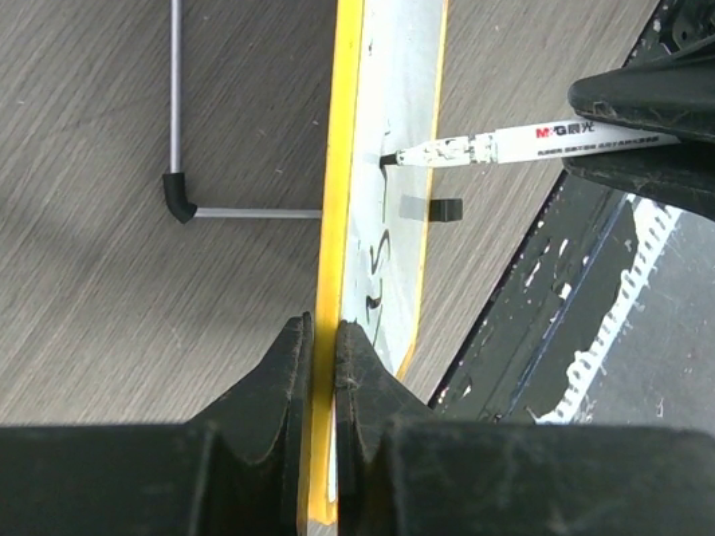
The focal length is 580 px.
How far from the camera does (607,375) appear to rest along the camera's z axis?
475mm

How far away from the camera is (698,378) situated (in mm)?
539

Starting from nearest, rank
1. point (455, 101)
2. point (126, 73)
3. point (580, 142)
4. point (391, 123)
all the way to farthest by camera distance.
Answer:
point (580, 142)
point (391, 123)
point (126, 73)
point (455, 101)

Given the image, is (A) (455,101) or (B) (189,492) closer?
(B) (189,492)

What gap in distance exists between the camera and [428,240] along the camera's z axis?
0.373 metres

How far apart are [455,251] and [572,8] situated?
19.0cm

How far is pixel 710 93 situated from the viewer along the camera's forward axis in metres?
0.139

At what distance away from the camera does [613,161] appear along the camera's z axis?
160 millimetres

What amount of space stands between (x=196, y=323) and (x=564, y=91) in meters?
0.297

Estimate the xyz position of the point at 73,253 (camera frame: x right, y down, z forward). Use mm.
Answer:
(-137, -7, 270)

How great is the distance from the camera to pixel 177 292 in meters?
0.298

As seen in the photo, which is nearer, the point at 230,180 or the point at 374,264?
the point at 374,264

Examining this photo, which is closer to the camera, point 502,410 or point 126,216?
point 126,216

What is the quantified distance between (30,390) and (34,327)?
3.1 cm

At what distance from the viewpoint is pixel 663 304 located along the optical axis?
49.7cm

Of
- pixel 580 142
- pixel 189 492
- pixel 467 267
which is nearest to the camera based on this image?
pixel 189 492

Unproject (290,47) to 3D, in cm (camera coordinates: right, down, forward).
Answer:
(-3.7, -11.9, 30.9)

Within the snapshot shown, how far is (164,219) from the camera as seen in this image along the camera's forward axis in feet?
0.949

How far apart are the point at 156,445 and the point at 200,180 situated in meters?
0.278

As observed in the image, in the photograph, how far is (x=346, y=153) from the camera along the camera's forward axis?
13.3 cm

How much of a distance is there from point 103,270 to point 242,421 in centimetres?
22.6

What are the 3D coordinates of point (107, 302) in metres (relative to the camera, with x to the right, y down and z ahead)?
(-0.124, 0.017, 0.281)

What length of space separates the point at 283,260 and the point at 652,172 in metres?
0.210
